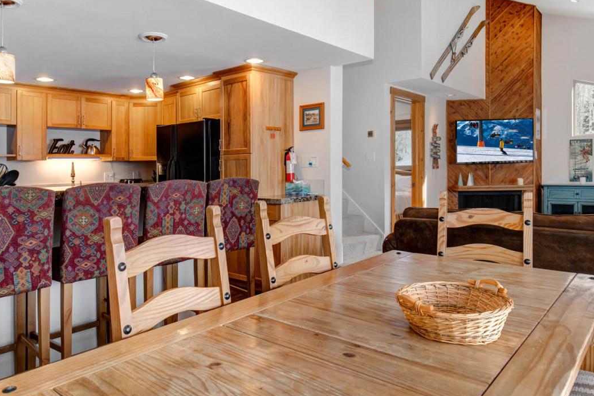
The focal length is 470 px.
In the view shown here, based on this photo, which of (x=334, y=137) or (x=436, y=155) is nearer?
(x=334, y=137)

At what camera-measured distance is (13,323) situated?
242 centimetres

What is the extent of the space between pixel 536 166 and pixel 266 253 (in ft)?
24.0

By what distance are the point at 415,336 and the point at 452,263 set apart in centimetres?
85

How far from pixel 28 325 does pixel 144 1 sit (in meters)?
1.89

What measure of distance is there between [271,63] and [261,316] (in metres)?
3.56

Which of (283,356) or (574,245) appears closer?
(283,356)

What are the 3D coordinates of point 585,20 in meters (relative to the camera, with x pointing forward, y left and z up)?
(7.62, -4.60, 2.85)

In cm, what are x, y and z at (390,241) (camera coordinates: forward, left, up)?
(344, -67, -31)

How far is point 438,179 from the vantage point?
7.85 meters

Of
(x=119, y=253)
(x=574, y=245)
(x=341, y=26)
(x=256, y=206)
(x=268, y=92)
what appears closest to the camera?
(x=119, y=253)

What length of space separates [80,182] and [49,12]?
329 cm

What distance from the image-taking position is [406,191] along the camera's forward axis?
24.2 ft

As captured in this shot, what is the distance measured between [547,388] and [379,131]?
17.3 ft

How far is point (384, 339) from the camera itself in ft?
3.53

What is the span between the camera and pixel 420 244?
3.16m

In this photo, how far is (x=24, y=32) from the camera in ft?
10.5

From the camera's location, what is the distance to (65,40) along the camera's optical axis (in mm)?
3414

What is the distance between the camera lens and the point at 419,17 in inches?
223

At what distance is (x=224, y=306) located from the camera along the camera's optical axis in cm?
132

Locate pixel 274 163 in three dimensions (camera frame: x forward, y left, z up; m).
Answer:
(4.76, 0.23, 0.35)

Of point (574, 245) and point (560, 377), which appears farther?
point (574, 245)

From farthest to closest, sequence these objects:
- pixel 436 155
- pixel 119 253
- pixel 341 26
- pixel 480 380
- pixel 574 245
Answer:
pixel 436 155
pixel 341 26
pixel 574 245
pixel 119 253
pixel 480 380
